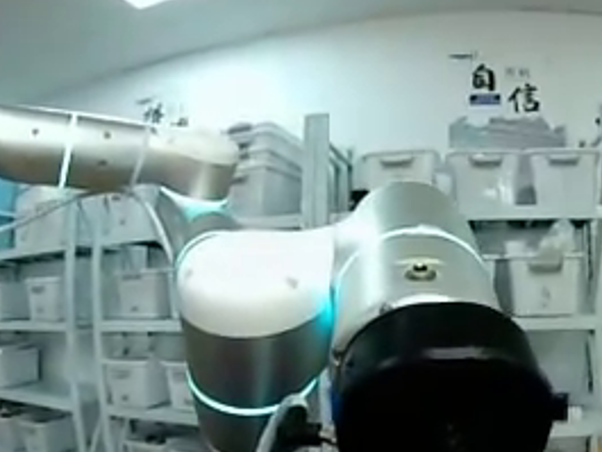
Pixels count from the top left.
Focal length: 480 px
**Question:** Say which is nearer to the lens: point (221,346) or point (60,321).
A: point (221,346) B: point (60,321)
**Answer:** A

**Question:** Measure the straight-line distance from point (512,80) to point (219,119).
A: 3 feet B: 5 feet C: 1 foot
**Answer:** B

**Question:** Estimate the camera's range to point (514,253).
A: 11 feet B: 1 foot C: 3 feet D: 5 feet
**Answer:** D

**Question:** Looking at this photo, what's the depth of point (339,105)?
A: 8 feet B: 4 feet C: 17 feet
**Answer:** A

**Question:** How far does point (512,80) lie from the point of view of this shot?
A: 14 feet B: 4 feet C: 26 feet D: 7 feet
**Answer:** D

**Question:** In the actual world, point (339,105) is how far from point (221,346)?
A: 4 feet B: 8 feet
**Answer:** B

